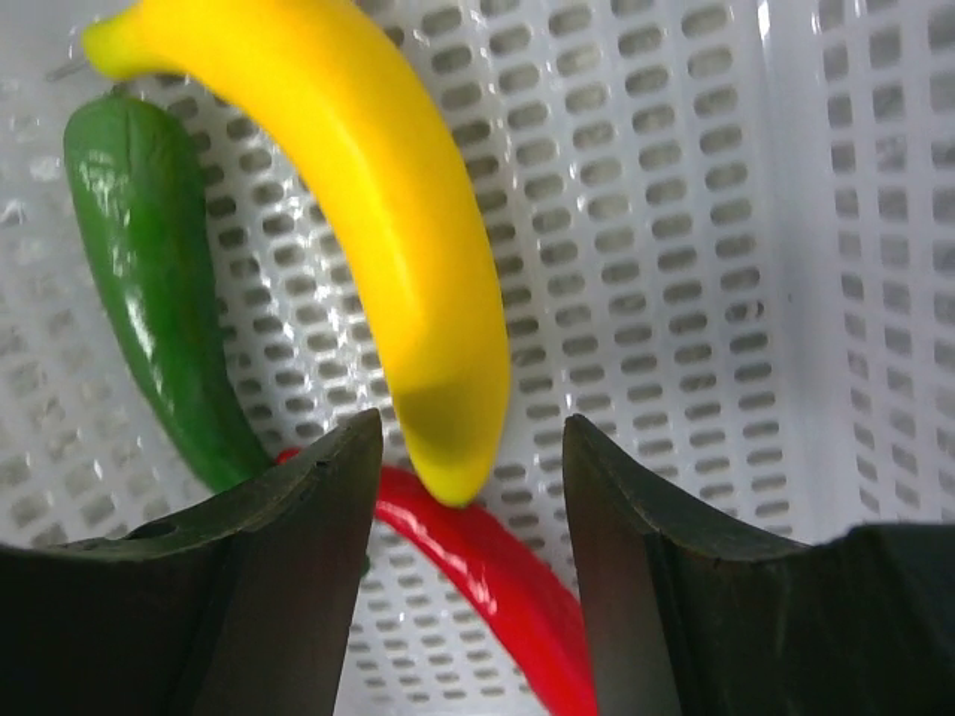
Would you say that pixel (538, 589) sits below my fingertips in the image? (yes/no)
Yes

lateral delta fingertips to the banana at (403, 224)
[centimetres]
Left 1.5cm

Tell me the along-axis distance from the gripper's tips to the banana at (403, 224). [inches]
1.1in

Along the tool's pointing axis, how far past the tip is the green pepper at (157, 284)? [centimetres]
3.3cm

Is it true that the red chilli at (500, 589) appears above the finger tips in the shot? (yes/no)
No

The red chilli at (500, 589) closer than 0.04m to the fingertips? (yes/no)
No

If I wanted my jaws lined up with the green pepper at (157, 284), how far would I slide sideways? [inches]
Left 3.3in

